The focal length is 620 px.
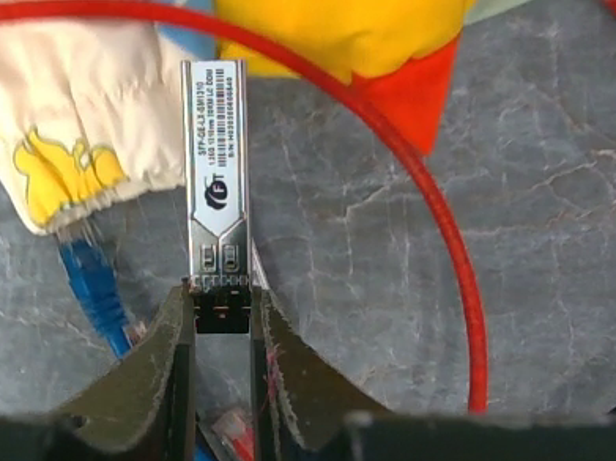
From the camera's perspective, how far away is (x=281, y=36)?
19.4 cm

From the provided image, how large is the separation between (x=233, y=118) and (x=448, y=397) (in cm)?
16.5

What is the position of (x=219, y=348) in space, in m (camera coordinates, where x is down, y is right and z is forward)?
(0.044, -0.033, 0.229)

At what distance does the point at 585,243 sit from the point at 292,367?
0.187m

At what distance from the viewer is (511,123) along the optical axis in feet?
0.771

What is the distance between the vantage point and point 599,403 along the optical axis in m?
0.258

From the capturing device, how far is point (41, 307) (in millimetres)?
216

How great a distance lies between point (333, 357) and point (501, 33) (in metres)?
0.134

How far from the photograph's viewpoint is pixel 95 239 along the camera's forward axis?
212 mm

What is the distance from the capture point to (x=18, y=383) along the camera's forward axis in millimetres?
219

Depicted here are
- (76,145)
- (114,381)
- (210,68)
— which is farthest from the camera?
(76,145)

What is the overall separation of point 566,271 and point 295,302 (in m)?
0.104

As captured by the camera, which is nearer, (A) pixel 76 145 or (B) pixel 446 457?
(B) pixel 446 457

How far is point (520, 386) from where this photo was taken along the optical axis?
25.2 centimetres

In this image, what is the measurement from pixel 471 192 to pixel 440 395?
79 mm

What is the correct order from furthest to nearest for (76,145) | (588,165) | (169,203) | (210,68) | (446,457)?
(588,165), (169,203), (76,145), (210,68), (446,457)

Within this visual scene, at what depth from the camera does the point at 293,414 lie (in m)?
0.075

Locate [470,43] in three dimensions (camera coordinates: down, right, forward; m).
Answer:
(-0.068, 0.058, 0.228)

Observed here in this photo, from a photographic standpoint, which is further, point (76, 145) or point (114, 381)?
point (76, 145)

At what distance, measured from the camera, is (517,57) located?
0.232 metres

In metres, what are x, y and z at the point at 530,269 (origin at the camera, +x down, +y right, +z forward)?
(0.015, 0.083, 0.245)

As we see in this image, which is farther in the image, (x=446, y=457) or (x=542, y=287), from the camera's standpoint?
(x=542, y=287)

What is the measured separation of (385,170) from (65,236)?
11.7cm
